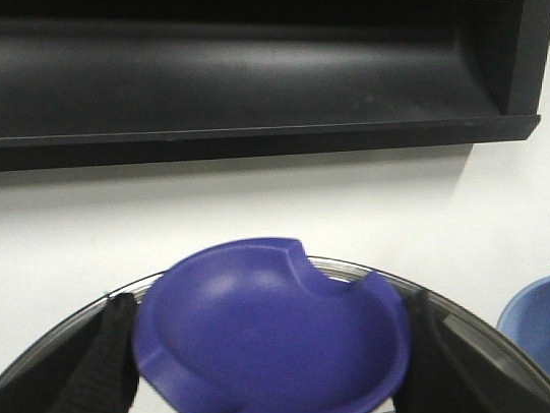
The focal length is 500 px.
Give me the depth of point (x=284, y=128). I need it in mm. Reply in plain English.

As far as I can tell, point (x=284, y=128) is 369 millimeters from the camera.

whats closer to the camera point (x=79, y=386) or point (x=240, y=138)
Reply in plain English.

Out of point (x=79, y=386) and point (x=240, y=138), closest to the camera is point (x=79, y=386).

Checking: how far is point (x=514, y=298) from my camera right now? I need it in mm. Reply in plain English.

Looking through the camera, point (x=514, y=298) is about 287 millimeters away.

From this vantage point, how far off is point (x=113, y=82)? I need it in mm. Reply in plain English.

Looking through the camera, point (x=113, y=82) is about 347 millimeters away.

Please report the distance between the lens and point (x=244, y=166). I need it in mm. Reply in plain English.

Point (x=244, y=166) lies at roughly 440 millimeters from the camera.

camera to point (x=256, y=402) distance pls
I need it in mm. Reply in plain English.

The picture puts point (x=256, y=402) at a depth of 93 millimeters.

